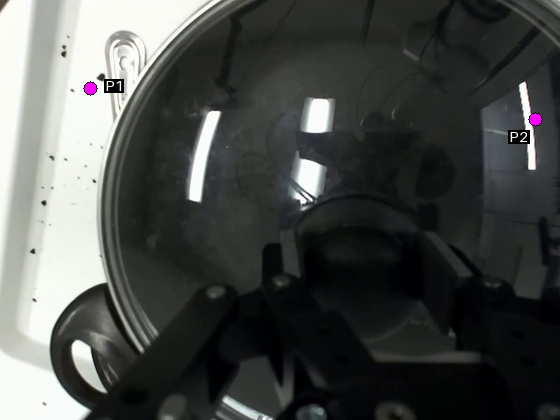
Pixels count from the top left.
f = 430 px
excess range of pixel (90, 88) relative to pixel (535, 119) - 14 cm
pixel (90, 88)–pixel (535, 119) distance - 31 cm
